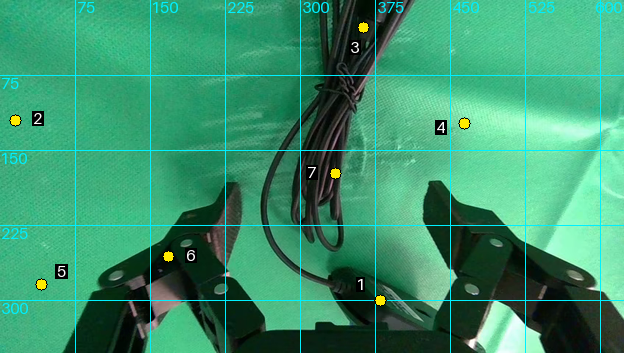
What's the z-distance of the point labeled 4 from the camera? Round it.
16 centimeters
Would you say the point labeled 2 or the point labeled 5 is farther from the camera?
the point labeled 5
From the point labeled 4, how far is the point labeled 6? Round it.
14 centimeters
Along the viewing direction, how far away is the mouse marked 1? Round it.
14 centimeters
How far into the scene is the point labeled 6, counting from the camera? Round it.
10 centimeters
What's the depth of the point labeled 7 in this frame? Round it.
14 centimeters
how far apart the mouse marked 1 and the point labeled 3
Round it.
11 centimeters
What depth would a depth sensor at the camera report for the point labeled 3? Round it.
12 centimeters
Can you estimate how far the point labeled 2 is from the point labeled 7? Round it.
12 centimeters
